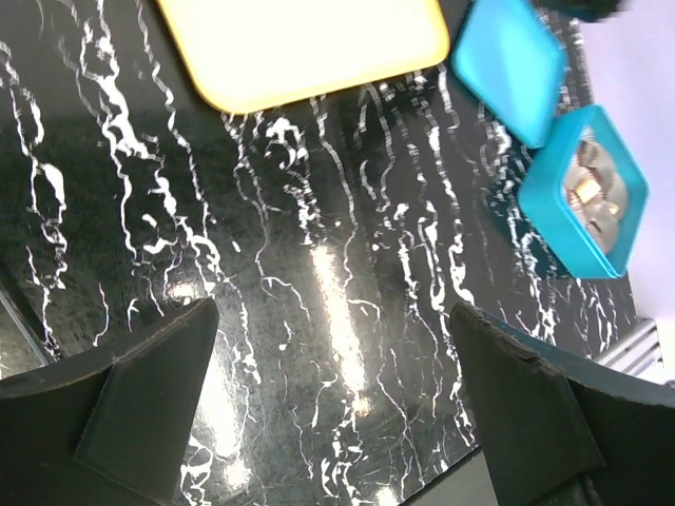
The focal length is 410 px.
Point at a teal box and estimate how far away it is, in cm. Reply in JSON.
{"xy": [542, 202], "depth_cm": 51.5}
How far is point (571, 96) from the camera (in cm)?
63.4
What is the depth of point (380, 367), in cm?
41.1
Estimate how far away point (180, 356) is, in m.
0.12
